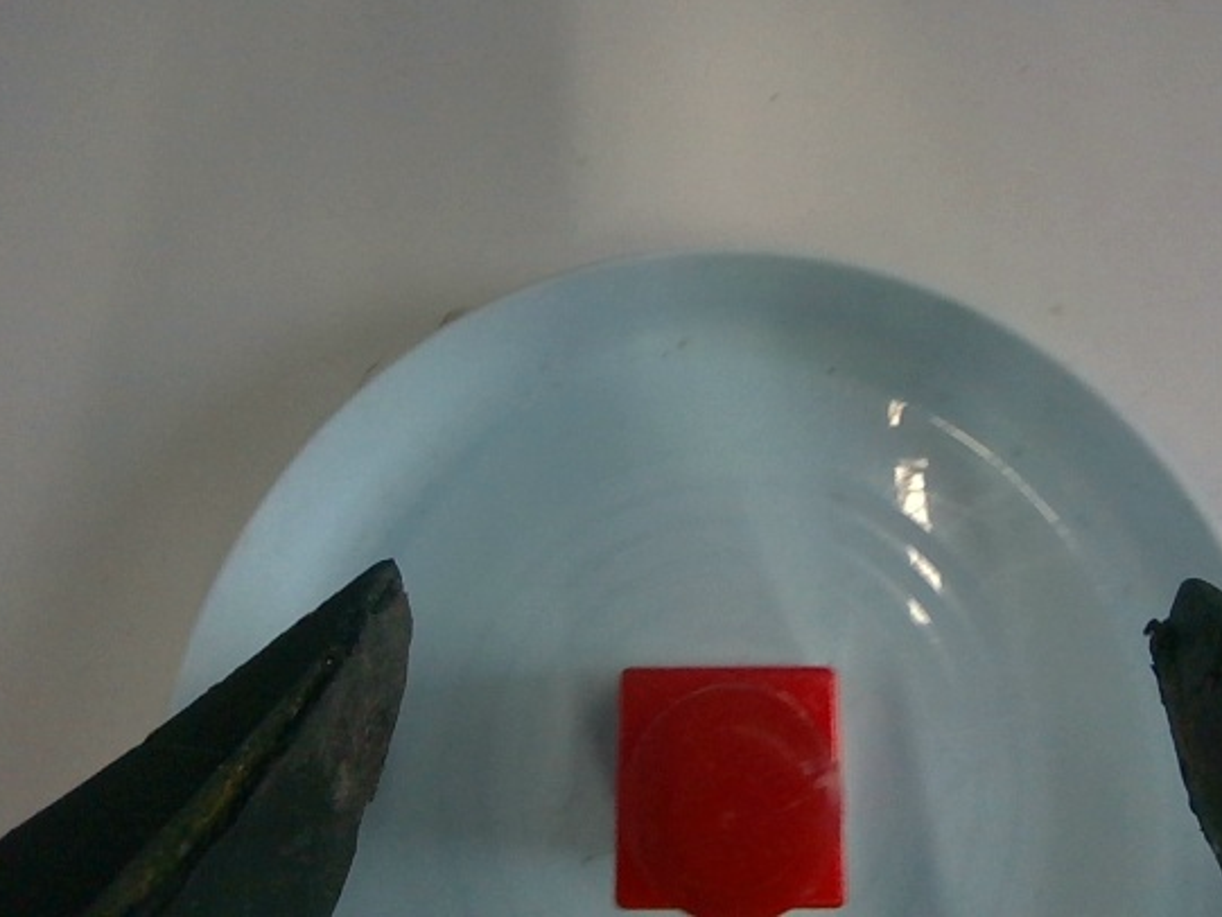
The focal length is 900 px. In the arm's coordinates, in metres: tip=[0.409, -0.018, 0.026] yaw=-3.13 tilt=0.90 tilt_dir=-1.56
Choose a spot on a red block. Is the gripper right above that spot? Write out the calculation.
Red block: at (730, 789)
Where the gripper would land: (756, 652)
Error right in the picture ≈ -0.005 m
Error up in the picture ≈ -0.021 m
Picture right, in the arm's axes = (cos(yaw), sin(yaw)) = (cos(-3.13), sin(-3.13)) = (-1.000, -0.012)
Picture up, in the arm's axes = (-sin(yaw), cos(yaw)) = (0.012, -1.000)
Move = error right × picture right + error up × picture up = -0.005 × (-1.000, -0.012) + (-0.021) × (0.012, -1.000) = (0.005, 0.021) m
Goal = tip + move = (0.409, -0.018) + (0.005, 0.021) = (0.414, 0.003) m
Distance to move = √(0.005² + 0.021²) = 0.022 m
Lined up (within 0.02 m)? 0.022 ≥ 0.02, so no
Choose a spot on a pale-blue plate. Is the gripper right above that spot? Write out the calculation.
Pale-blue plate: at (710, 421)
Where the gripper would land: (756, 652)
Error right in the picture ≈ -0.008 m
Error up in the picture ≈ 0.044 m
Picture right, in the arm's axes = (cos(yaw), sin(yaw)) = (cos(-3.13), sin(-3.13)) = (-1.000, -0.012)
Picture up, in the arm's axes = (-sin(yaw), cos(yaw)) = (0.012, -1.000)
Move = error right × picture right + error up × picture up = -0.008 × (-1.000, -0.012) + 0.044 × (0.012, -1.000) = (0.009, -0.044) m
Goal = tip + move = (0.409, -0.018) + (0.009, -0.044) = (0.418, -0.062) m
Distance to move = √(0.009² + (-0.044)²) = 0.045 m
Lined up (within 0.02 m)? 0.045 ≥ 0.02, so no
